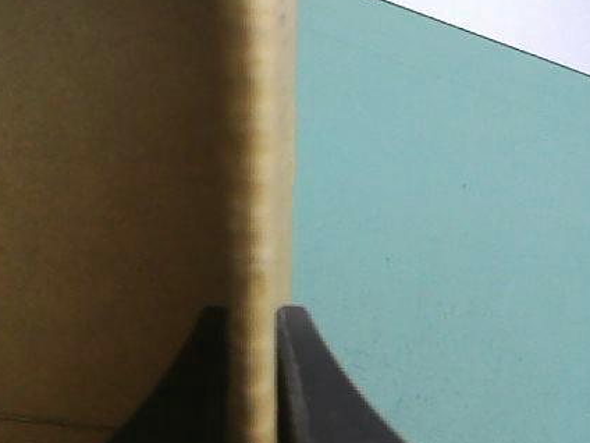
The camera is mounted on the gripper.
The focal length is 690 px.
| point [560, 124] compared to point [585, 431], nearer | point [585, 431] |
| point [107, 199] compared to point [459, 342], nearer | point [107, 199] |
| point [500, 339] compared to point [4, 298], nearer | point [4, 298] |
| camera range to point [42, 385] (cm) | 17 |
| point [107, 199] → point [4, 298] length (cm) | 4 |
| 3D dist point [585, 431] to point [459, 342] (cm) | 10 |
